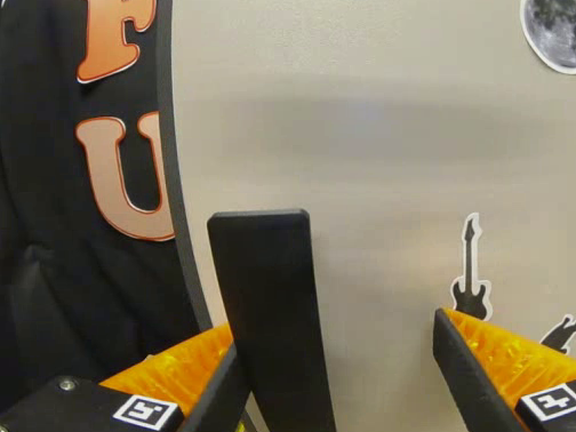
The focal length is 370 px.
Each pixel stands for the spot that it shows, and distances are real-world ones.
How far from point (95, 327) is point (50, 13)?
2.851 feet

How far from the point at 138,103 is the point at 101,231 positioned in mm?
330

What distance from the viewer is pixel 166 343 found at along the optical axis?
2.708ft

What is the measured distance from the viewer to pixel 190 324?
777mm

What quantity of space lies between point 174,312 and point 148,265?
130mm

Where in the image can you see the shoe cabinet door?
(444, 113)

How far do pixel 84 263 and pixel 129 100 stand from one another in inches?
17.75

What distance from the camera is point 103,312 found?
82.3 cm

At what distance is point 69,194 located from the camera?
744 millimetres

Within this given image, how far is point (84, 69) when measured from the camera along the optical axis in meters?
0.655

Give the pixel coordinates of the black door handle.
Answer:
(274, 325)

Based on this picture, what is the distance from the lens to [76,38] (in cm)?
63.8

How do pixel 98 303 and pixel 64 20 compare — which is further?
pixel 98 303

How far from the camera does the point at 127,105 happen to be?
654 millimetres

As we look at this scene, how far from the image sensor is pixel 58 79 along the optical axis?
0.673 meters

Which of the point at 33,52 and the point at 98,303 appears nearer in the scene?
the point at 33,52

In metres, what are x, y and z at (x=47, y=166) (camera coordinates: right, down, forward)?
(-0.556, -0.103, 0.724)

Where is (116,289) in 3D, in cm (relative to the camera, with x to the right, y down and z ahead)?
(-40.9, 21.1, 81.1)
